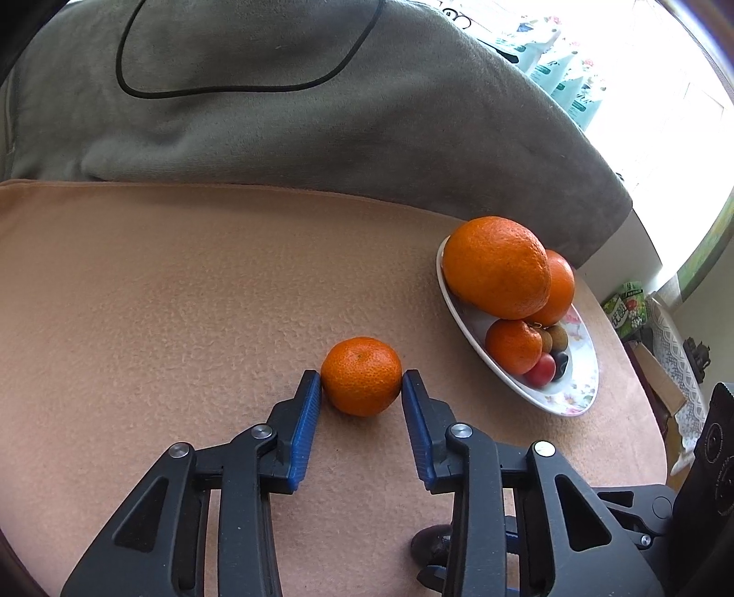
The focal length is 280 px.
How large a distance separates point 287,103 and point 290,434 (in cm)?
18.6

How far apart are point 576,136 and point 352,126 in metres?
0.251

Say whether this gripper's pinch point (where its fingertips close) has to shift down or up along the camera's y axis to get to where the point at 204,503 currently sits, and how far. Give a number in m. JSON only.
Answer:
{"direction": "down", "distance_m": 0.025}

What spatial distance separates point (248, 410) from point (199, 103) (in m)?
0.195

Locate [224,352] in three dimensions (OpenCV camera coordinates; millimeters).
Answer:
(-66, 23, 122)

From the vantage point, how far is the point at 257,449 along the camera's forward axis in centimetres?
6.9

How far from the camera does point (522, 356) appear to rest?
15.4 cm

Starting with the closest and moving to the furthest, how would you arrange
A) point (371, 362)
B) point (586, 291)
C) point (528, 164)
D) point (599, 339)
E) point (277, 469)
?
point (277, 469), point (371, 362), point (528, 164), point (599, 339), point (586, 291)

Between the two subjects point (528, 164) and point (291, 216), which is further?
point (528, 164)

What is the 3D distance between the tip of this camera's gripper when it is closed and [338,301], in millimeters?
54

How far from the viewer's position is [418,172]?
210 millimetres

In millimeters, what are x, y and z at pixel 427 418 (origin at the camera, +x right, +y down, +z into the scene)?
(21, 37, 85)

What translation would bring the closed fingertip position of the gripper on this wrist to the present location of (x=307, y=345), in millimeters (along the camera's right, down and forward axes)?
(-28, -14, 12)

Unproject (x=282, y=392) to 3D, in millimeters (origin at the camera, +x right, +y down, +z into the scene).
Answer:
(-37, 40, 122)

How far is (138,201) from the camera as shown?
0.503ft

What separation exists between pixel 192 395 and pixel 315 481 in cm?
6.5

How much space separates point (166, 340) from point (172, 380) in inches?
0.83

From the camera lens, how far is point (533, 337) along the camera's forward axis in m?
0.156

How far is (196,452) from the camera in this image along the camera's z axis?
0.222 feet

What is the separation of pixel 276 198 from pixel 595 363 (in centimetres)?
30.6

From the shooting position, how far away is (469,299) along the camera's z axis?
0.155m

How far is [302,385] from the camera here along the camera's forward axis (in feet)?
0.355

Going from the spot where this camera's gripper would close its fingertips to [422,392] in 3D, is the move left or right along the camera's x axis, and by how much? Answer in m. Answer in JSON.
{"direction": "right", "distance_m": 0.023}

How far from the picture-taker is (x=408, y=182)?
0.217m

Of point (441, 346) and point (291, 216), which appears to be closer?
point (441, 346)

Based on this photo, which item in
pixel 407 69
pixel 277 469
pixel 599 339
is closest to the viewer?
pixel 277 469

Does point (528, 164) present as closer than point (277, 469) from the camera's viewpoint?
No
